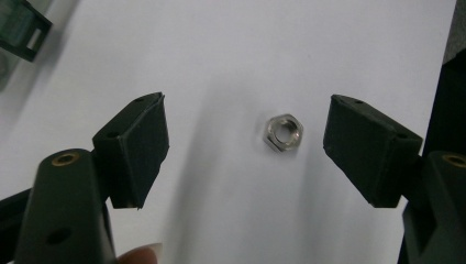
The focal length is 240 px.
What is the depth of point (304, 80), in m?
0.160
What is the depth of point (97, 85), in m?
0.148
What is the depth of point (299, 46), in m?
0.163
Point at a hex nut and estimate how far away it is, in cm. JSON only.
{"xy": [285, 120], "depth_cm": 14.4}
